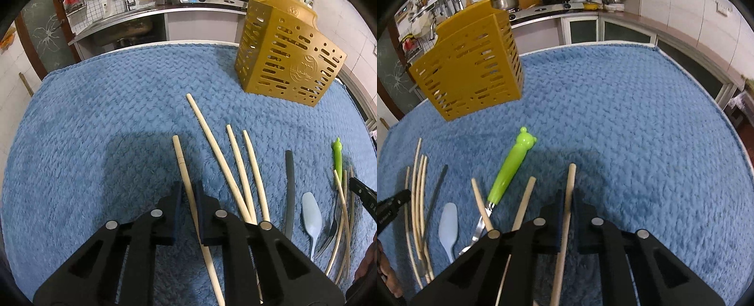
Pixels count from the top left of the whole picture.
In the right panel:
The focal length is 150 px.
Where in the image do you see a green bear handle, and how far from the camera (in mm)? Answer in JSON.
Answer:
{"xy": [512, 169], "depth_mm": 132}

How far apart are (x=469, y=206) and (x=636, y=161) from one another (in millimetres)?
180

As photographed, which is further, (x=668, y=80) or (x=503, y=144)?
(x=668, y=80)

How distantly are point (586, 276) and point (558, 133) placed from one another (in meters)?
0.144

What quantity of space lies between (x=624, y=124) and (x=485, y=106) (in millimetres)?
196

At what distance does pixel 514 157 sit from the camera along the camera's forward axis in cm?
13.6

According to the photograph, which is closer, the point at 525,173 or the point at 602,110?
the point at 525,173

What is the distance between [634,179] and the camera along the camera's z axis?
0.127m

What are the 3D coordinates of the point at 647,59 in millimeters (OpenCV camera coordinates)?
(186, -213, 249)

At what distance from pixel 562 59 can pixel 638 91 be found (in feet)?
0.523

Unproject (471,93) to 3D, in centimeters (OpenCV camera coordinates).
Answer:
(-13.4, -8.5, 16.9)

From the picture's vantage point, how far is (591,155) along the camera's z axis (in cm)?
14.4

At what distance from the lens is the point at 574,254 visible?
0.099m

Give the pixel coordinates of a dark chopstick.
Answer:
(437, 186)

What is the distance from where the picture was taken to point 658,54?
26.7 cm

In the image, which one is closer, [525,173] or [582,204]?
[582,204]

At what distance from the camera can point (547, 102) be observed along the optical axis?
18.7 cm

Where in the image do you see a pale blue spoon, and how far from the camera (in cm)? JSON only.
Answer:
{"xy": [449, 225], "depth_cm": 11.0}

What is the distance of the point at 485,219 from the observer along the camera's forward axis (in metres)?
0.103

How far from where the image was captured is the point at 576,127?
6.40 inches
